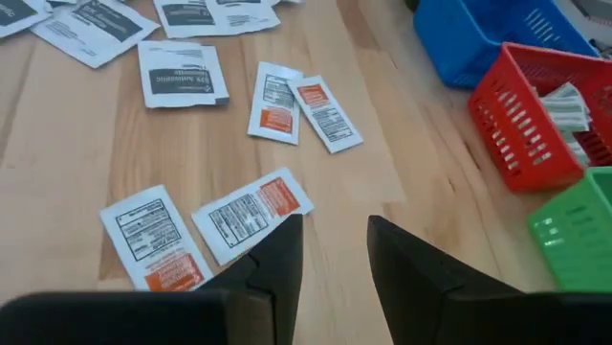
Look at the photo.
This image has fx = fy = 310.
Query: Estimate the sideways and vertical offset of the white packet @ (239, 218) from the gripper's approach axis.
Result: 4.7cm left, 2.6cm down.
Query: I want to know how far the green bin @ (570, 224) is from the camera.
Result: Roughly 19.7cm.
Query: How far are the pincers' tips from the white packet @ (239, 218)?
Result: Roughly 7.4cm.
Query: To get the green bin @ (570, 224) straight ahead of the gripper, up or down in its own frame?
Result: Down.
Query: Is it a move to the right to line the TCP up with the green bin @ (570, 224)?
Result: Yep.
